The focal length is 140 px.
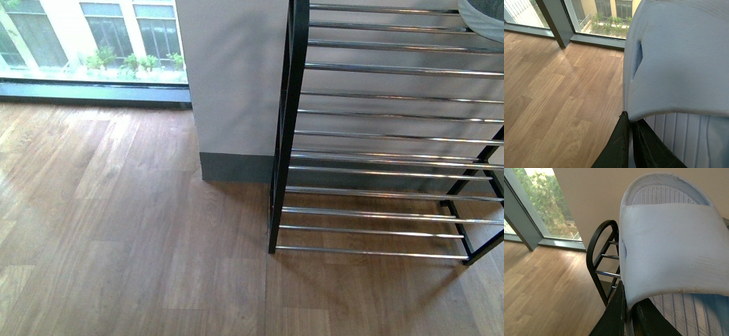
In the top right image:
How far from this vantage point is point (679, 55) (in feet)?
0.252

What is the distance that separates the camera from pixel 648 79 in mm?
78

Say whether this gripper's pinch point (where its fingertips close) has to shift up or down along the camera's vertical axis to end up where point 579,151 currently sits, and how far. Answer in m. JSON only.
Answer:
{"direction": "down", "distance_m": 0.285}

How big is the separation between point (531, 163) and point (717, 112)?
0.820 meters

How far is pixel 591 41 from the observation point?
1144mm

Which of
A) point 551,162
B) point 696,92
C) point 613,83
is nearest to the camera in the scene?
point 696,92

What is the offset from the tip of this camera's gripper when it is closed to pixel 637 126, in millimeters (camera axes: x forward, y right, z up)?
(-26, 3, 0)

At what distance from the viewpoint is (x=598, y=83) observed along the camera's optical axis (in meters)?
0.890

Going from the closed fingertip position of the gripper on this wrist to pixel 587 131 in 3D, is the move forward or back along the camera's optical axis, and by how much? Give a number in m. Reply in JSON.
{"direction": "forward", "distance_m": 0.603}

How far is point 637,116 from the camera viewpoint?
0.255 feet

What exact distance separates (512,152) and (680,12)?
3.007ft

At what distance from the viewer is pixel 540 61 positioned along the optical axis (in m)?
1.098

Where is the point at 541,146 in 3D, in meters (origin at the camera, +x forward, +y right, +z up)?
(0.696, -0.378, -0.305)

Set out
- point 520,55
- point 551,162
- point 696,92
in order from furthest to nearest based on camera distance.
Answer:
point 520,55 > point 551,162 > point 696,92

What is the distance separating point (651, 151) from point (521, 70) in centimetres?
125.2

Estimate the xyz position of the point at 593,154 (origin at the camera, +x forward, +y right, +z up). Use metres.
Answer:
(0.633, -0.105, -0.313)

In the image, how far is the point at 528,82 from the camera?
3.213 ft

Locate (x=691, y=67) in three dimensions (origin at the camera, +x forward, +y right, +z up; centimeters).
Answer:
(7.3, 4.0, 1.0)

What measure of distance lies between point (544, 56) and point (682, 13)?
1.230 m

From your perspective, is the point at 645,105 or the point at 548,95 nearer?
the point at 645,105

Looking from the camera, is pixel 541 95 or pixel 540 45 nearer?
pixel 541 95

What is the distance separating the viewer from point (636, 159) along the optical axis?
3.04 inches

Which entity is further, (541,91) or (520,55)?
(520,55)

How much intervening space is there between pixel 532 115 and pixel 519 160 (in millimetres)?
236

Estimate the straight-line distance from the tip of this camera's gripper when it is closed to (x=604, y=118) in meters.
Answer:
0.656

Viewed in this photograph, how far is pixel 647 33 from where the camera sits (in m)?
0.093

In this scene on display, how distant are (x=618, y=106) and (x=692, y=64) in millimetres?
706
